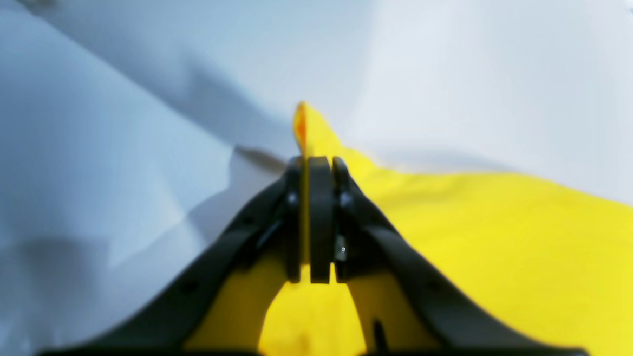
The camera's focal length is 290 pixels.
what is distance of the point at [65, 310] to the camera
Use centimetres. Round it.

15 cm

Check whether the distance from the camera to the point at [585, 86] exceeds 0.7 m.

No

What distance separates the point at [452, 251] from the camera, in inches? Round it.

7 in

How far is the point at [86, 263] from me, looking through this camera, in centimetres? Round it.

15 cm

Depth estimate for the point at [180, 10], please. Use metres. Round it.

0.19 m

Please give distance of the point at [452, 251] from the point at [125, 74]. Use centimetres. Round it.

23 cm

